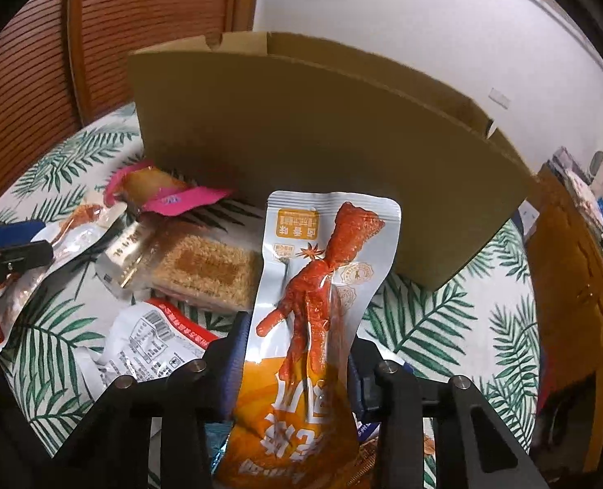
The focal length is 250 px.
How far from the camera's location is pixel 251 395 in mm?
84

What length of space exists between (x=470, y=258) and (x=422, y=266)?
38mm

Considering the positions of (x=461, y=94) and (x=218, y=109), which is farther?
(x=461, y=94)

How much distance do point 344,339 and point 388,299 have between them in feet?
0.297

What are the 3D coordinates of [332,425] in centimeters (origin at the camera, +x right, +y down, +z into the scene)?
(1.3, 6.9, 7.8)

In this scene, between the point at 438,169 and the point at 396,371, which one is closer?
the point at 396,371

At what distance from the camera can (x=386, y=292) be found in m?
0.176

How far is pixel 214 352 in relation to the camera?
0.269 ft

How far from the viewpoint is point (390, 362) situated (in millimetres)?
79

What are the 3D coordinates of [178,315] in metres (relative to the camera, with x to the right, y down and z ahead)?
(-0.073, 0.042, 0.133)

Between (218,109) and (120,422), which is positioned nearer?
(120,422)

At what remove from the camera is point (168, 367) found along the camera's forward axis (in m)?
0.103

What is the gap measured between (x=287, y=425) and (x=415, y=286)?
0.148 m

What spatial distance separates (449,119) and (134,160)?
28.8 cm

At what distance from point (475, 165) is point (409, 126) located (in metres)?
0.041

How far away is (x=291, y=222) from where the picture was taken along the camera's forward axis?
13.3cm

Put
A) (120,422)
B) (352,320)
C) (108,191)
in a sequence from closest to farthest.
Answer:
(120,422) → (352,320) → (108,191)

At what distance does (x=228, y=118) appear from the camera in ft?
0.486

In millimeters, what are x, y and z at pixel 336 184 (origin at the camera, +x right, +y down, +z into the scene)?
(22, -38, 155)

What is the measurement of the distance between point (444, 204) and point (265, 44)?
0.344 metres

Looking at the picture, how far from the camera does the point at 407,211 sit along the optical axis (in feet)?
0.477

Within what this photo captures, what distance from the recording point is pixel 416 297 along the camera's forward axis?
0.178 metres

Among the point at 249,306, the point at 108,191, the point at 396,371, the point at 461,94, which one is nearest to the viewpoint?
the point at 396,371
